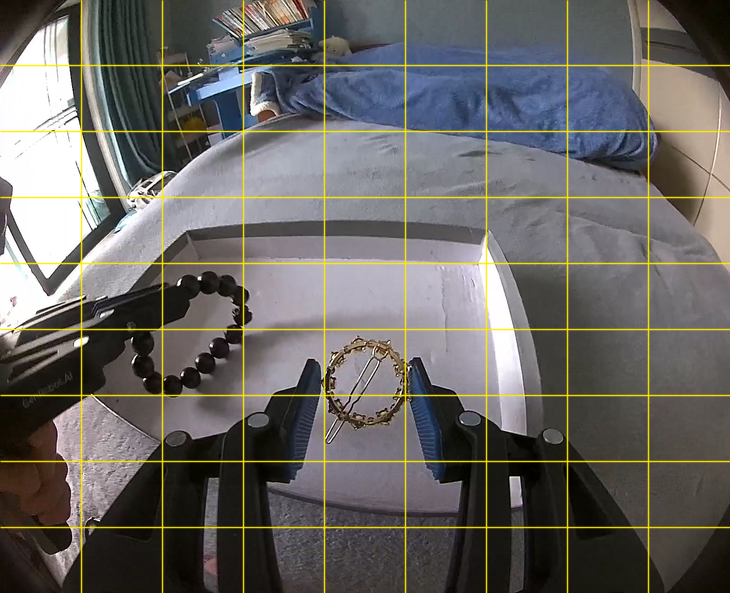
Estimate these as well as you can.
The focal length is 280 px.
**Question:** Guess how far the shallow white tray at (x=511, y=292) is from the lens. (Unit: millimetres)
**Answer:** 156 mm.

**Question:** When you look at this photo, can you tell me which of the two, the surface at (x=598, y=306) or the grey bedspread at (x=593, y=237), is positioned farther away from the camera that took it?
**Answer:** The grey bedspread at (x=593, y=237).

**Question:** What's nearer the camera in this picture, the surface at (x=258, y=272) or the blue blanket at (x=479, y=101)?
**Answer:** The surface at (x=258, y=272).

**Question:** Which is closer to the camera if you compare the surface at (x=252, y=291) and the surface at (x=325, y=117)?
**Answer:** The surface at (x=252, y=291).

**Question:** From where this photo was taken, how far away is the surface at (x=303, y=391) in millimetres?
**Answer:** 95 mm.

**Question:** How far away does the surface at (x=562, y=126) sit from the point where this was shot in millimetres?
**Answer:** 529 mm.

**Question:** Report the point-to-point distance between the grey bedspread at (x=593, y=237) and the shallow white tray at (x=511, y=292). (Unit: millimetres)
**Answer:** 233 mm.

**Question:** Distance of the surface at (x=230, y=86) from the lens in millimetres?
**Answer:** 1044 mm.

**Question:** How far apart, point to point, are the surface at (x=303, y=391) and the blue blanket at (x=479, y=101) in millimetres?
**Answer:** 883 mm.

